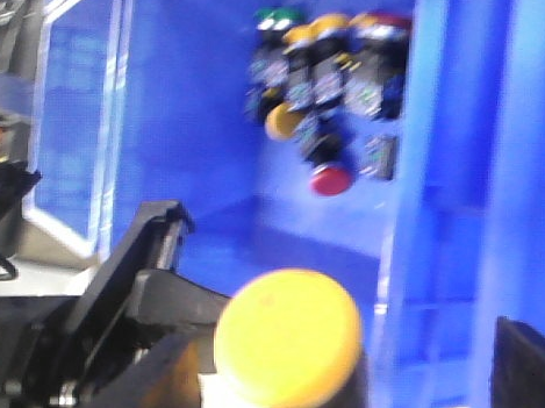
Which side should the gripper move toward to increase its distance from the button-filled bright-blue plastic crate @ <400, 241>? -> Left
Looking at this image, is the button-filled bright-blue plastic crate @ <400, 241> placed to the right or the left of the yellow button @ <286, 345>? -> Right
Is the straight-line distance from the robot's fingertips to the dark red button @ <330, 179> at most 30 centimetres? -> Nope
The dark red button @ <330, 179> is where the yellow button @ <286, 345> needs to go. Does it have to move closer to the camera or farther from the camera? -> Farther
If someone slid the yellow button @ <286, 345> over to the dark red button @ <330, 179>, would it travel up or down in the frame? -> Up
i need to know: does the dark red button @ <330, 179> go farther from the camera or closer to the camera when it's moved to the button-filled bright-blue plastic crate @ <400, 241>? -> Closer
